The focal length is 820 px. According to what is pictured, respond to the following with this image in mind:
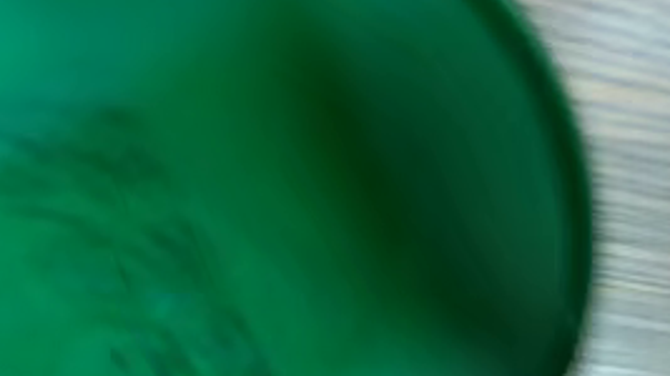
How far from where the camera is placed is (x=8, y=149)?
126mm

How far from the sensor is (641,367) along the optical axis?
186 mm

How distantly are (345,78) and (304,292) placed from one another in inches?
1.62

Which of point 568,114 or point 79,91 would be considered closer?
point 79,91

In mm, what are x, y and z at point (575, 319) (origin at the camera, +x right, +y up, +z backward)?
(53, -29, -172)

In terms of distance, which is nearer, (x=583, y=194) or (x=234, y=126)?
(x=234, y=126)

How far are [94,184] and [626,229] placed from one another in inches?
4.04

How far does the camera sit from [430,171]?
14.3cm

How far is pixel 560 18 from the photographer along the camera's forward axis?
0.449 ft

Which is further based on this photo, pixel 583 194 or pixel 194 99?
pixel 583 194

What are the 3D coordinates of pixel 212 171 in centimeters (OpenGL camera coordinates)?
(-1.9, 0.2, -13.4)

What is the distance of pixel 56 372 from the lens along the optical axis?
14.7cm

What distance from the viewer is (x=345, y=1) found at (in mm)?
125

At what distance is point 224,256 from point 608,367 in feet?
0.319

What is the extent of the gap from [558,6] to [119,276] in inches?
3.39

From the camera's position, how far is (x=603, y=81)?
0.474ft

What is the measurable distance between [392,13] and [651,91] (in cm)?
5.4

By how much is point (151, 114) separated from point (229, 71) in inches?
0.53

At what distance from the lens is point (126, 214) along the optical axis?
0.135m

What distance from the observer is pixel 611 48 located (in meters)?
0.142

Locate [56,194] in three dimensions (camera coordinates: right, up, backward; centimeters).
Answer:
(-4.2, -0.1, -13.1)
